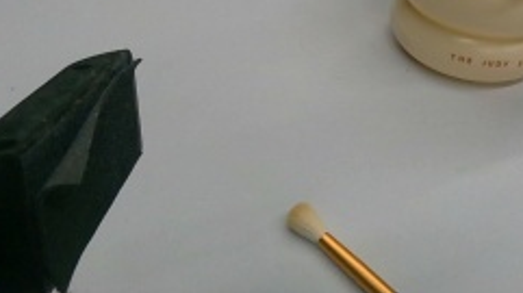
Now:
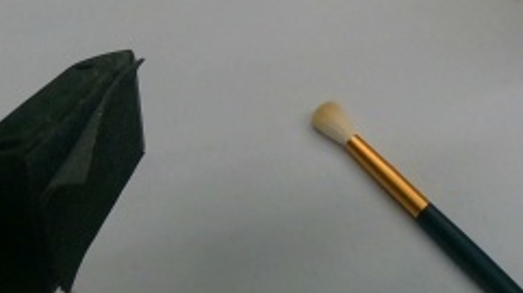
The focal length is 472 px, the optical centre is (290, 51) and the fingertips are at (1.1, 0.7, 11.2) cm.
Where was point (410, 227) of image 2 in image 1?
out of view
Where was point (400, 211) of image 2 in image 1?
out of view
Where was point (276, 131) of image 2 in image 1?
[254, 233]
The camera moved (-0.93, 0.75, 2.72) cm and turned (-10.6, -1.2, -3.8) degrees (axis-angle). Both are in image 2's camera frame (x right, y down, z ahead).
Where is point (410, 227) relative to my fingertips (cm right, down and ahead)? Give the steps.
Same point in image 1: out of view, so can't triangulate
Depth by eye ≈ 16.0 cm
Right of the camera = (x − centre x) × depth ÷ focal length = (410 − 290) × 16.0 ÷ 472 = 4.1 cm
Down from the camera = (y − centre y) × depth ÷ focal length = (227 − 51) × 16.0 ÷ 472 = 6.0 cm
From the fingertips = (right, down, depth) − fingertips = (4.1, 6.0, 16.0) − (1.1, 0.7, 11.2) = (3.0, 5.3, 4.8) cm
Would the fingertips close on that exact spot? no
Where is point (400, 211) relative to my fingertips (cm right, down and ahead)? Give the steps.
Same point in image 1: out of view, so can't triangulate
Depth by eye ≈ 16.3 cm
Right of the camera = (x − centre x) × depth ÷ focal length = (400 − 290) × 16.3 ÷ 472 = 3.8 cm
Down from the camera = (y − centre y) × depth ÷ focal length = (211 − 51) × 16.3 ÷ 472 = 5.5 cm
From the fingertips = (right, down, depth) − fingertips = (3.8, 5.5, 16.3) − (1.1, 0.7, 11.2) = (2.7, 4.8, 5.1) cm
Would the fingertips close on that exact spot? no
